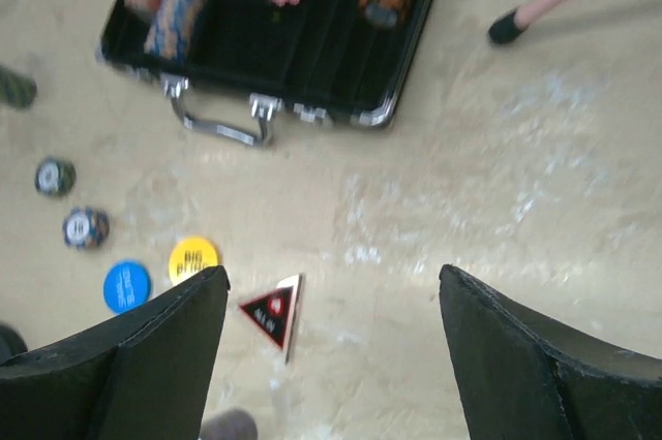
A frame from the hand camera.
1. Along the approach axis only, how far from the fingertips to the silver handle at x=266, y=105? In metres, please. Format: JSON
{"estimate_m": 0.234}
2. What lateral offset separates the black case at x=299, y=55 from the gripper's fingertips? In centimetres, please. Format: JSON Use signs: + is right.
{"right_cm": -2.7}
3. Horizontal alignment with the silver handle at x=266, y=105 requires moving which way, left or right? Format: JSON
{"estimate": "left"}
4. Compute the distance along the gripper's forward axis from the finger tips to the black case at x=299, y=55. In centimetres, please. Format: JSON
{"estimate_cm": 27.8}
